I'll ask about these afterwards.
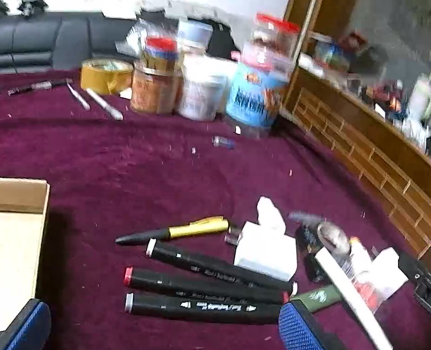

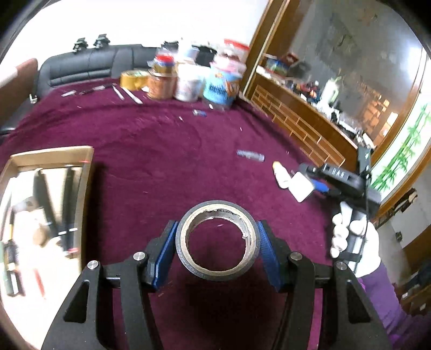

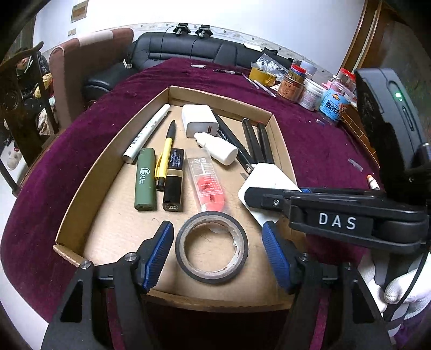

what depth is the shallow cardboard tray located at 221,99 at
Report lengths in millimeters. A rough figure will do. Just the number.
264
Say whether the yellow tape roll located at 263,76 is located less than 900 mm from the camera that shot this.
Yes
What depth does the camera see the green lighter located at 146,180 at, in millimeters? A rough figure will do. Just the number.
152
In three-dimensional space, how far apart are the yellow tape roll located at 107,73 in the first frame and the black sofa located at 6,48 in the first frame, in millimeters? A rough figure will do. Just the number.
1015
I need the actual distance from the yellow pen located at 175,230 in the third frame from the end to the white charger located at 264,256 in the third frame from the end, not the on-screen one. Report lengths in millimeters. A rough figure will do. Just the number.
86
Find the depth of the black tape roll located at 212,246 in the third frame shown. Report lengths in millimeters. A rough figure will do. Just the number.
141
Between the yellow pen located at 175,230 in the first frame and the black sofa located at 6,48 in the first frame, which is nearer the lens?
yellow pen
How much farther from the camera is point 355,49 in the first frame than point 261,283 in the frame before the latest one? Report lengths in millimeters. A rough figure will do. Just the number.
996
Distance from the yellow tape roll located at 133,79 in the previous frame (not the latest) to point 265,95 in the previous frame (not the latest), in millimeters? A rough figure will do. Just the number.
1057
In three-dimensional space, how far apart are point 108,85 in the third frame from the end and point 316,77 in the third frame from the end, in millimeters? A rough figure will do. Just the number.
1101
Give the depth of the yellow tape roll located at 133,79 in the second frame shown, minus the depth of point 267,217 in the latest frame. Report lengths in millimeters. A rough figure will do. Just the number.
264
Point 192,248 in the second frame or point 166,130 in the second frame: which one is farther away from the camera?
point 166,130 in the second frame
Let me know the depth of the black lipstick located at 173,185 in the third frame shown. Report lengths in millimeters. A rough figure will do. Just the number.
153
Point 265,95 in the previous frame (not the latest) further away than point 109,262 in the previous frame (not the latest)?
Yes
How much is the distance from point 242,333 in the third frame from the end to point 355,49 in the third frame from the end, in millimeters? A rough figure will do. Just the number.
1396
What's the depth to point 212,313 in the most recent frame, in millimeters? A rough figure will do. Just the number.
105
